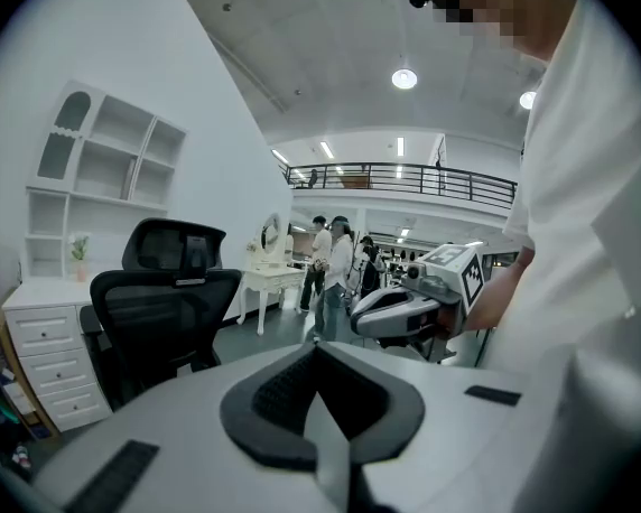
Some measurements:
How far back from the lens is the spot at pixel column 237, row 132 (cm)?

145 centimeters

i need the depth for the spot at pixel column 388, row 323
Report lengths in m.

0.17 meters

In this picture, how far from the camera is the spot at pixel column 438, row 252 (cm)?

24 centimeters

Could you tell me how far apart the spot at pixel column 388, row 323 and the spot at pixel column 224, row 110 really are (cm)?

212 centimeters

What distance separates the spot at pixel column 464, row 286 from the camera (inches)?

7 inches

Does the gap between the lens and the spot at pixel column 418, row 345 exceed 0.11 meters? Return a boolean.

true

